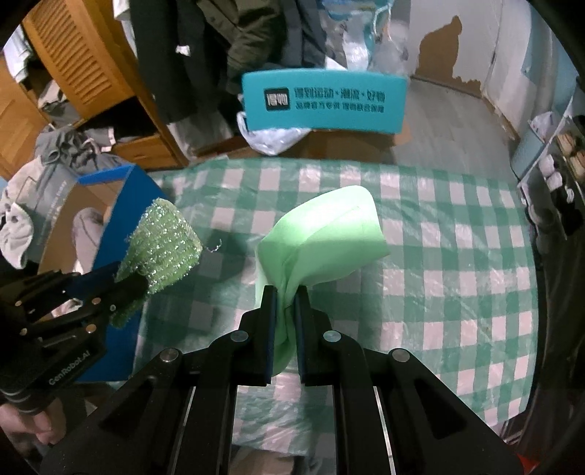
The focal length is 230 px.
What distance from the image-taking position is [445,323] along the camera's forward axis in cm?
21.8

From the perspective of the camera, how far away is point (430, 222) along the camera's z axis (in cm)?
27.2

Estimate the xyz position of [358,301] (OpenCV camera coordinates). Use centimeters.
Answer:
(9.1, 7.9, 25.5)

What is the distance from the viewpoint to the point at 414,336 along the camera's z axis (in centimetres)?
22.2

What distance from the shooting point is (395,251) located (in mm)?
271

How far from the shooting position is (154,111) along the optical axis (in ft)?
2.071

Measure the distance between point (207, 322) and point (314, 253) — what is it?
7.70 inches

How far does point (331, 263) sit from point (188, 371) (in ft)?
0.314

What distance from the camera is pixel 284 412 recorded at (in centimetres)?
19.6

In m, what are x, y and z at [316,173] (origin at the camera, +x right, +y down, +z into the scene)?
(0.048, -0.093, 0.319)

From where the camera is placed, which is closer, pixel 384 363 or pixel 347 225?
pixel 384 363

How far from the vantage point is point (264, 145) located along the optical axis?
47.3 cm

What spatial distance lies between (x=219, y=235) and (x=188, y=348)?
0.158 metres

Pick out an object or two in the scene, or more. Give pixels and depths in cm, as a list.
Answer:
- pale green cloth (322, 241): 13.2 cm
- green-and-white checked tablecloth (439, 256): 25.5 cm

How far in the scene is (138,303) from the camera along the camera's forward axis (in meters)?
0.143

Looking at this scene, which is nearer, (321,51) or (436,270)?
(436,270)

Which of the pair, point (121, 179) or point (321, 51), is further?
point (321, 51)

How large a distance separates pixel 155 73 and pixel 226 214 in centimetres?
45.6
